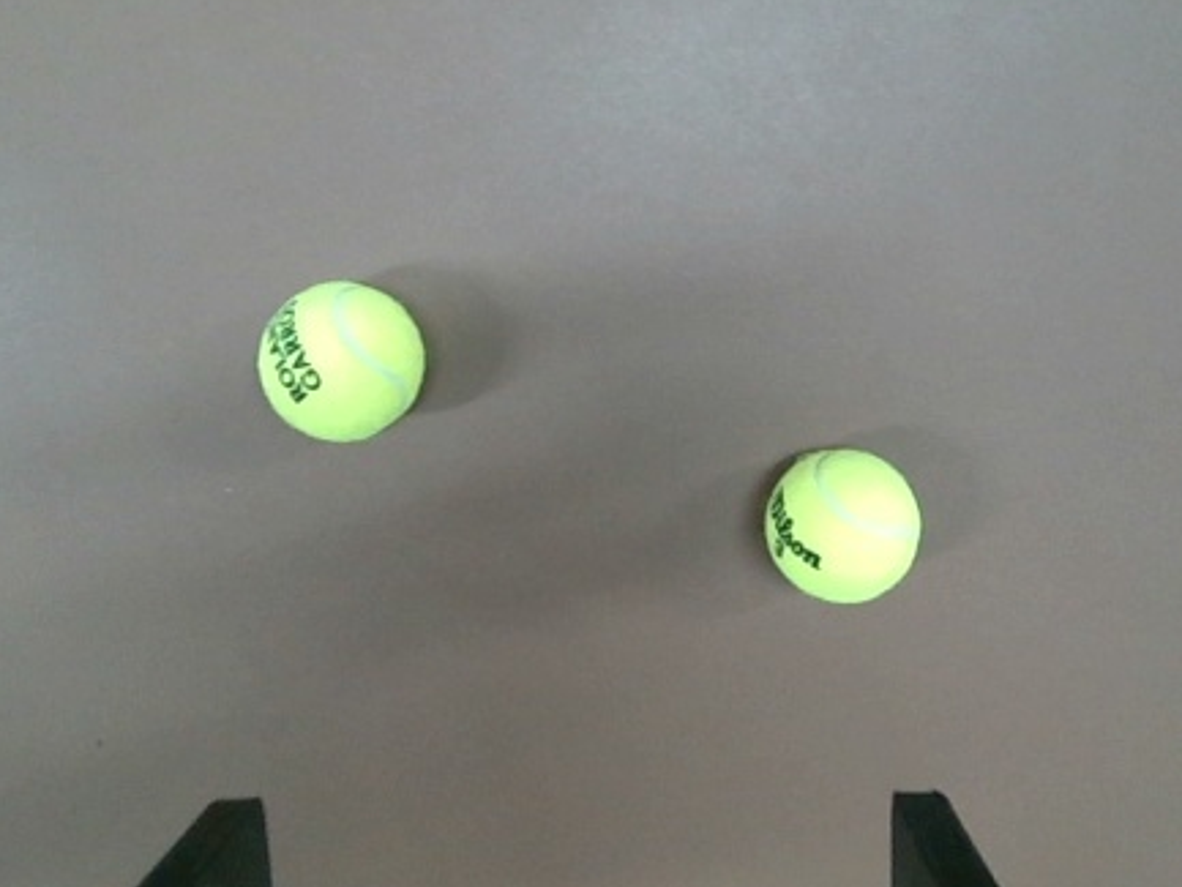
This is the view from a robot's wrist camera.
Is the ball at pixel <345, 350> more than 0.04 m in width? Answer in JSON.
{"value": true}
What distance separates the ball at pixel <345, 350> from the camera? [m] Answer in JSON.
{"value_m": 0.423}
